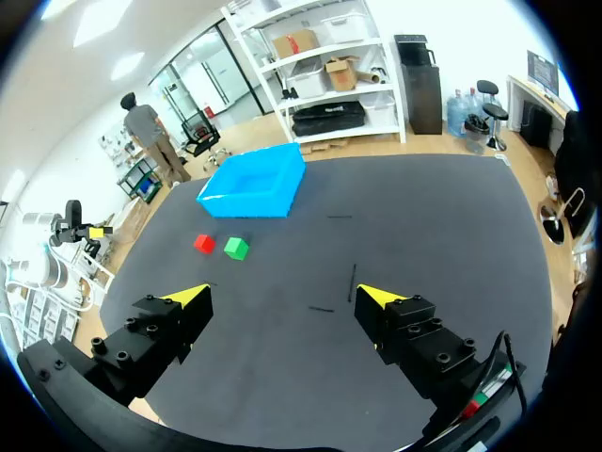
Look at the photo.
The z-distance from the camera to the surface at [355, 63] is 1283mm.
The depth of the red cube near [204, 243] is 401mm.
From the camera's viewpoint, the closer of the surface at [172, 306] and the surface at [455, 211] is the surface at [172, 306].
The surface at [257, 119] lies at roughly 3451mm from the camera.
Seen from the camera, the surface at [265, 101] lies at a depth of 3257mm.
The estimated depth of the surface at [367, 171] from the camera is 391mm.
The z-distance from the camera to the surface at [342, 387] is 169mm.
